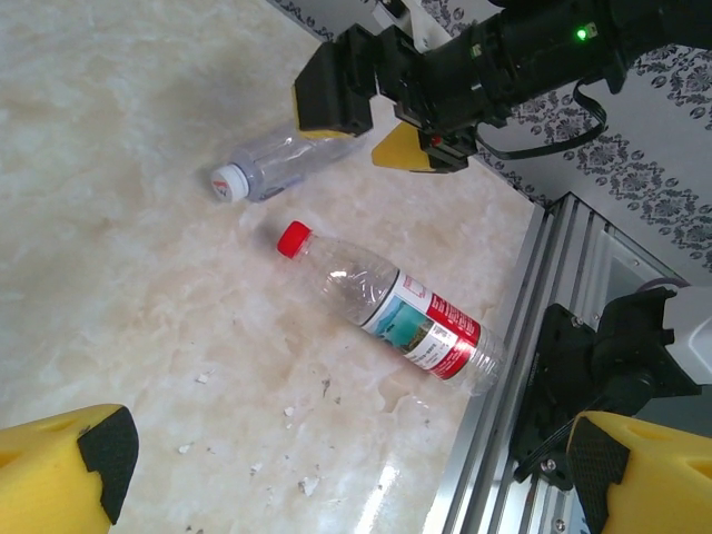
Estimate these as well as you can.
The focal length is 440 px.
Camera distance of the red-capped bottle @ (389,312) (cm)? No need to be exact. 37 cm
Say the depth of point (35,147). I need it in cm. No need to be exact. 37 cm
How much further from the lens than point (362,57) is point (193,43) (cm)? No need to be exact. 21 cm
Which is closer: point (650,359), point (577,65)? point (577,65)
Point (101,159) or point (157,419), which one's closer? point (157,419)
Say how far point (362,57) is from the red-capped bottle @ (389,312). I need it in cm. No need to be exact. 19 cm
